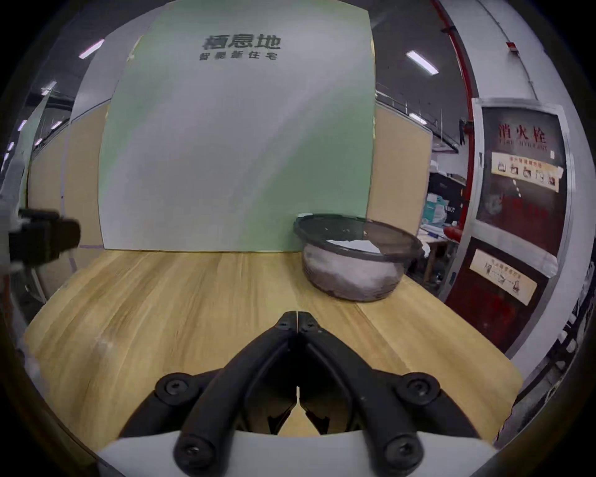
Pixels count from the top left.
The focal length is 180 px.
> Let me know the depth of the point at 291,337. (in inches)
3.2 in
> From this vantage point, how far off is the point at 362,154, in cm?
60.0 cm
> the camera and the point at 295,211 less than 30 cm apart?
no
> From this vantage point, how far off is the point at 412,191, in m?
0.757 m
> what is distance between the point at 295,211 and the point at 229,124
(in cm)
37.9 cm
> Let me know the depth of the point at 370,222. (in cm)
60.7 cm
